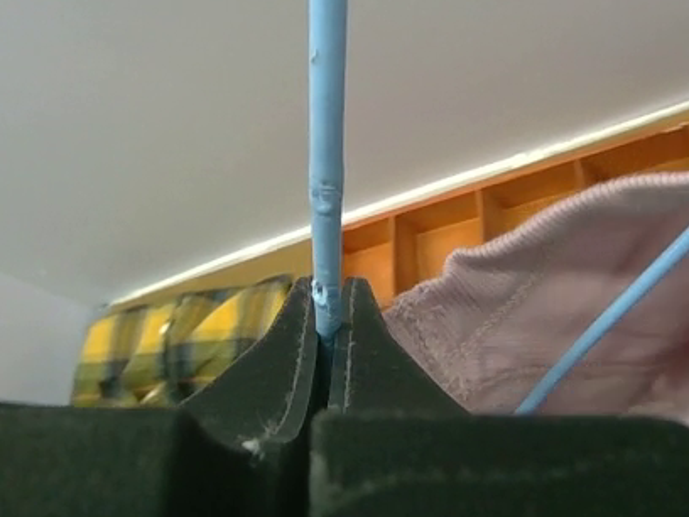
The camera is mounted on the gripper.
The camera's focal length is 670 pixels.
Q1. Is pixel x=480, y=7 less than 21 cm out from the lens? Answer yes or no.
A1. no

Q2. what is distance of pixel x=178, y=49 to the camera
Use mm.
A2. roughly 486 mm

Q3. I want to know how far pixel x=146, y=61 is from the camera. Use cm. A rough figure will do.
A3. roughly 50 cm

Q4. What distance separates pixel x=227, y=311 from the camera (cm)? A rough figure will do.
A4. roughly 68 cm

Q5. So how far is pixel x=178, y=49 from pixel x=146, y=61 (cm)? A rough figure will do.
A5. roughly 3 cm

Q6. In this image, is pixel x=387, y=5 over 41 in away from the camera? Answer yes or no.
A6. no

